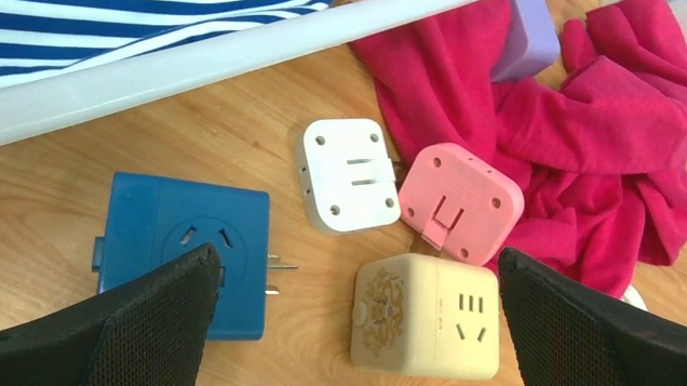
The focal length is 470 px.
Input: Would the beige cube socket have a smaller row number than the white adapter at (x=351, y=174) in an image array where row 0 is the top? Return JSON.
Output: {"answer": "no"}
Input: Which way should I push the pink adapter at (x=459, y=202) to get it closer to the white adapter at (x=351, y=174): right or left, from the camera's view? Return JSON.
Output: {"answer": "left"}
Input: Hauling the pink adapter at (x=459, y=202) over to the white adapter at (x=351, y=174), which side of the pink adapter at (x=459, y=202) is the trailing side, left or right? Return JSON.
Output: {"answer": "right"}
